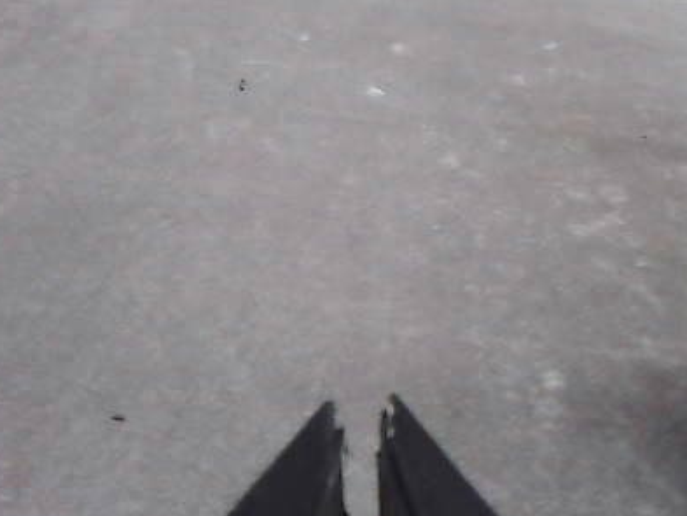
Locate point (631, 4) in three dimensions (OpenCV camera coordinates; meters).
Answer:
(0.245, -0.215, 0.666)

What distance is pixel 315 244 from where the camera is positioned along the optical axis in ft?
1.123

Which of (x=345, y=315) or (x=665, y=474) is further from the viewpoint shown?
(x=345, y=315)

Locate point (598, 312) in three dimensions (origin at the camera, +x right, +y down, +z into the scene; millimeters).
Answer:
(106, 22, 327)

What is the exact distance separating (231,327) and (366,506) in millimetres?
88

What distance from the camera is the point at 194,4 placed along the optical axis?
1.811 feet

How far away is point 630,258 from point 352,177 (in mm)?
136

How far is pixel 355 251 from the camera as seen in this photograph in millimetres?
342

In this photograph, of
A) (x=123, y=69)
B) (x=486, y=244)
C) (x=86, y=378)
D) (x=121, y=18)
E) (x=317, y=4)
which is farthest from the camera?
(x=317, y=4)

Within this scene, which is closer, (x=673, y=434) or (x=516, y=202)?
(x=673, y=434)

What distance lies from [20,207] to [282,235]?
11.1 cm

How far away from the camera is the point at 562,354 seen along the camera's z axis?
0.304m

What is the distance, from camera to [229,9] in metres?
0.550

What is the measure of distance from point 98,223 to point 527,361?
0.184 metres

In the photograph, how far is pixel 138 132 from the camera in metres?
0.401

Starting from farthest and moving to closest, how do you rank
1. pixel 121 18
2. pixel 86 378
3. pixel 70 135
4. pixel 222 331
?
pixel 121 18 → pixel 70 135 → pixel 222 331 → pixel 86 378

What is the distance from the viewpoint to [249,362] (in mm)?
282

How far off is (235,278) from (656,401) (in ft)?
0.543

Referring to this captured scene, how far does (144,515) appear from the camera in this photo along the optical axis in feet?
0.754

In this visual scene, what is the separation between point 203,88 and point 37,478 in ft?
0.873

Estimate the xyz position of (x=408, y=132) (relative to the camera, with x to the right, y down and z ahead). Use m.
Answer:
(0.036, -0.070, 0.435)

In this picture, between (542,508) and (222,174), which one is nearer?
(542,508)

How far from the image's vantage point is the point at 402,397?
0.277 meters
